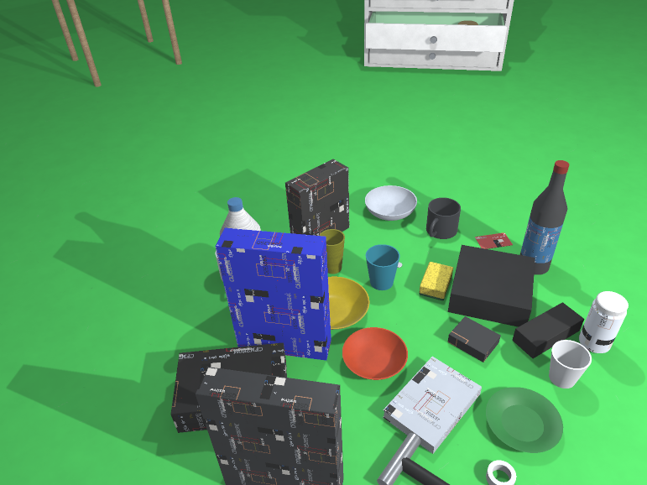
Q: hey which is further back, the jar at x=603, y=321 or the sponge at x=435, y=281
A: The sponge
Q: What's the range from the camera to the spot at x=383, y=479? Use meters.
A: 0.943 m
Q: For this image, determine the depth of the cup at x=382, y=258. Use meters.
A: 1.345 m
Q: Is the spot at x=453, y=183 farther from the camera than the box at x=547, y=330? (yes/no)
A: Yes
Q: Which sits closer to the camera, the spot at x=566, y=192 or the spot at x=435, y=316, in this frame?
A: The spot at x=435, y=316
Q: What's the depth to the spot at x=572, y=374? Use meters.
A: 1.054 m
